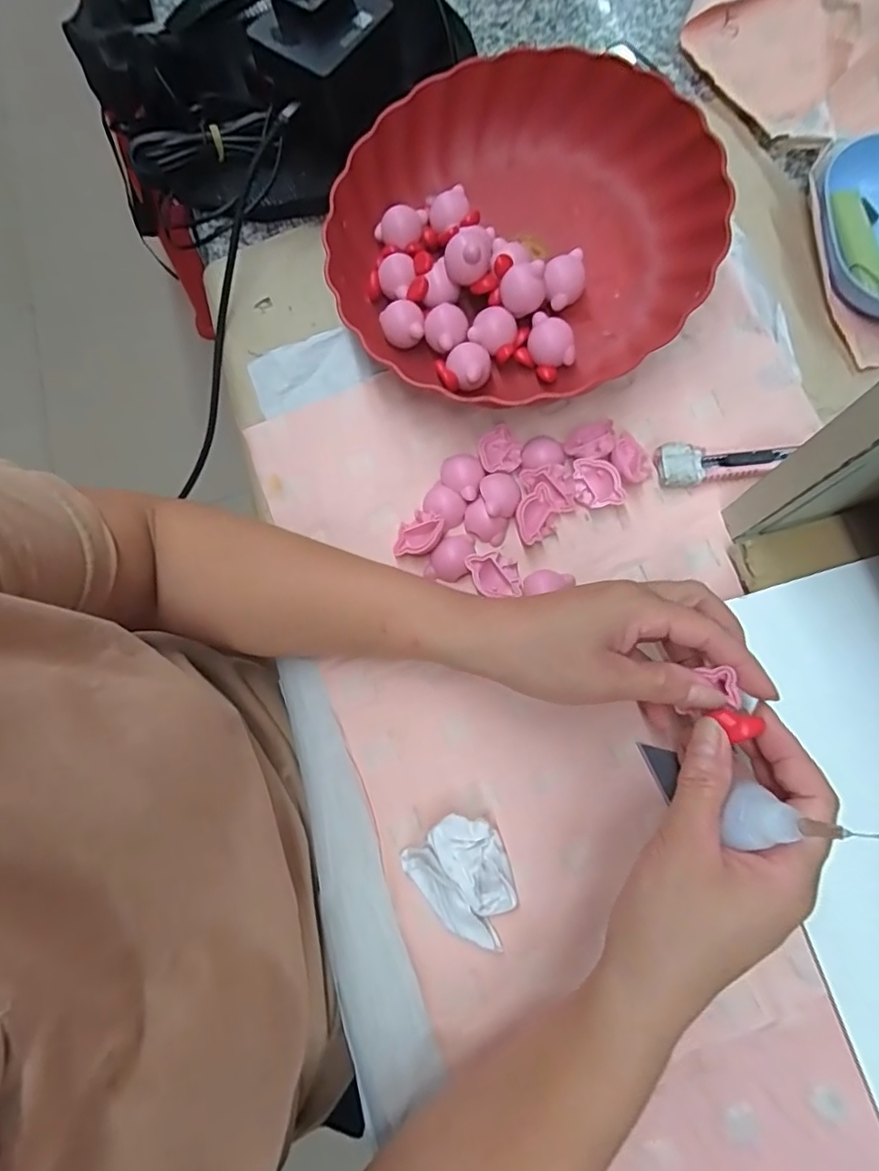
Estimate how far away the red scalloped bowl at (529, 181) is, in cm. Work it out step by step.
Edge pixels: (324, 228), (731, 228)
Actual size ~ 26.9 cm
Size in the image = 731 - 324 = 407 px
Focal length ~ 560 px
Depth = focal length * actual size / size in the image = 560 * 26.9 / 407 = 37.0 cm
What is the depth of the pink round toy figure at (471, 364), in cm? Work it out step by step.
Edge pixels: (468, 341), (468, 392)
Actual size ~ 3.4 cm
Size in the image = 392 - 341 = 51 px
Depth = focal length * actual size / size in the image = 560 * 3.4 / 51 = 37.3 cm
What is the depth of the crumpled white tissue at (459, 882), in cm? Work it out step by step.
Edge pixels: (423, 842), (501, 950)
Actual size ~ 7.3 cm
Size in the image = sqrt((501 - 423)**2 + (950 - 842)**2) = 133 px
Depth = focal length * actual size / size in the image = 560 * 7.3 / 133 = 30.7 cm
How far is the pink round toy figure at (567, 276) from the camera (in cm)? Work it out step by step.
Edge pixels: (561, 254), (561, 312)
Actual size ~ 3.8 cm
Size in the image = 312 - 254 = 58 px
Depth = focal length * actual size / size in the image = 560 * 3.8 / 58 = 36.7 cm
